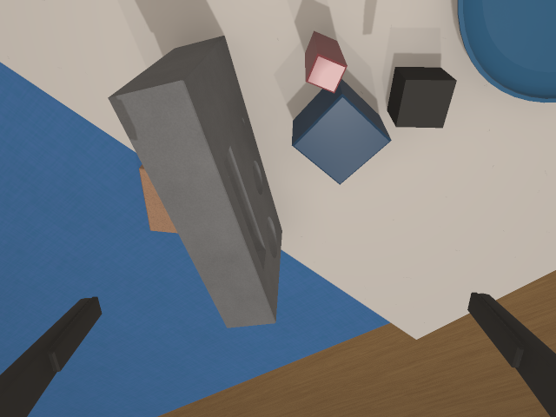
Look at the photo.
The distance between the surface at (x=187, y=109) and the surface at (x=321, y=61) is 6 cm.
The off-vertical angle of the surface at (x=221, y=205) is 90 degrees.
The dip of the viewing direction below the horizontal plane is 54 degrees.
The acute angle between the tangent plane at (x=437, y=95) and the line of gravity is 90 degrees.
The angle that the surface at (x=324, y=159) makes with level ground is 0 degrees.
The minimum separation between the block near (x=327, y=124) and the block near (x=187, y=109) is 3 cm.
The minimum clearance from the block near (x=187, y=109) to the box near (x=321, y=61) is 4 cm.
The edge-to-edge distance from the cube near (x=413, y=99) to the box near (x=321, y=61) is 4 cm.
